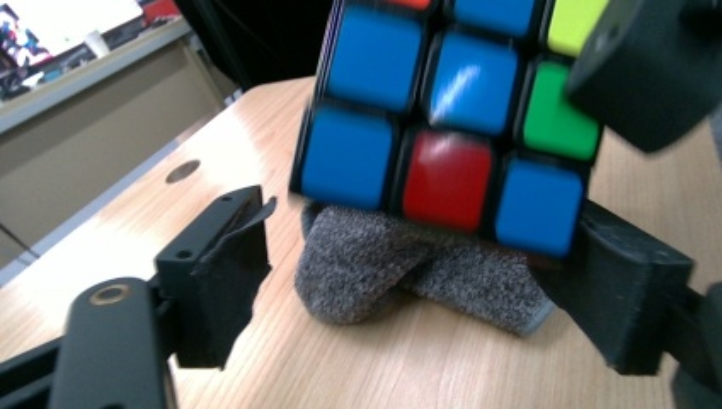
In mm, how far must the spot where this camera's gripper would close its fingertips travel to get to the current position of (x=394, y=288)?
116

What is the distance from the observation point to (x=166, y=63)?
1.58m

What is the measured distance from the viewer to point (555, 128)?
88 millimetres

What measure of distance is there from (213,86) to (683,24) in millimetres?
1925

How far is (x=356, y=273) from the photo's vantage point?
0.611 feet

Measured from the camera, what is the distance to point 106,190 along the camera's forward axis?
4.700ft

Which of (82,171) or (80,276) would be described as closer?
(80,276)

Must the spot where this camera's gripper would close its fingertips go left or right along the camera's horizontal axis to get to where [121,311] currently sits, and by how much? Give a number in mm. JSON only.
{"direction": "left", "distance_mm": 52}

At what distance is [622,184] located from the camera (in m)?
0.22

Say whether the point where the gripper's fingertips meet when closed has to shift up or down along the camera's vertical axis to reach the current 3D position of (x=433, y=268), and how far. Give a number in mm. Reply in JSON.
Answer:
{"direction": "down", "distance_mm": 29}

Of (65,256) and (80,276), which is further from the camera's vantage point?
(65,256)

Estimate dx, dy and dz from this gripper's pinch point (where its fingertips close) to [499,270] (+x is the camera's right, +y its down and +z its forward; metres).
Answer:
(0.061, 0.027, 0.076)

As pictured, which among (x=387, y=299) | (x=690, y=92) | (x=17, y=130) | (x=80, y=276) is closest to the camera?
(x=690, y=92)

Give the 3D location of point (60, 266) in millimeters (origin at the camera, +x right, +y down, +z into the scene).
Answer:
(-313, 66, 384)

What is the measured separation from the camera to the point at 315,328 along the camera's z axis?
0.714 feet

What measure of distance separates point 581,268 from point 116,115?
5.670 ft

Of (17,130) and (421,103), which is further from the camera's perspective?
(17,130)

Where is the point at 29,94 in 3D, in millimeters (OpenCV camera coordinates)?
(-1090, -361, 1212)

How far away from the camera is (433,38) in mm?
89

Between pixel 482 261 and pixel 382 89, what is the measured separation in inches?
5.36

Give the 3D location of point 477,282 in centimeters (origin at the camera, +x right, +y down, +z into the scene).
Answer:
(6.1, 4.0, 18.9)

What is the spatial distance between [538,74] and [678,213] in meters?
0.17

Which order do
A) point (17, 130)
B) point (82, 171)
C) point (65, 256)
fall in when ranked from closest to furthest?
point (65, 256) → point (17, 130) → point (82, 171)

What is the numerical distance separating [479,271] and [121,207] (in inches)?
17.36

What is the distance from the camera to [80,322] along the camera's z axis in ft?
0.20

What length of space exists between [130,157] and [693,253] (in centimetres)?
172.9

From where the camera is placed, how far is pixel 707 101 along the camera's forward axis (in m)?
0.06
